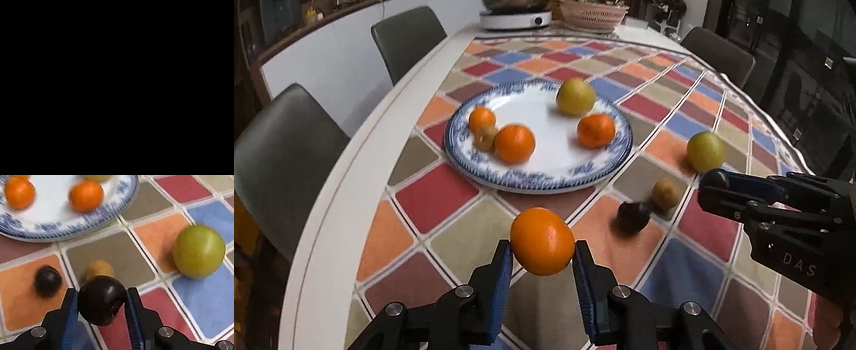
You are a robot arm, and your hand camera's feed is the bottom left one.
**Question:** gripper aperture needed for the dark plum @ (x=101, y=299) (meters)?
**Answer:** About 0.026m

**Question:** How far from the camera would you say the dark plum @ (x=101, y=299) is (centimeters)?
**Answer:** About 10.9cm

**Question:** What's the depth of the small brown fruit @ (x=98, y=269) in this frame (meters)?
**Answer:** About 0.163m

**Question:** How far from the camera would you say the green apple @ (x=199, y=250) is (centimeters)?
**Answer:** About 15.1cm

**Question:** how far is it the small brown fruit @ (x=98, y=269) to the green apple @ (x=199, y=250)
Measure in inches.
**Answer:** About 3.3in

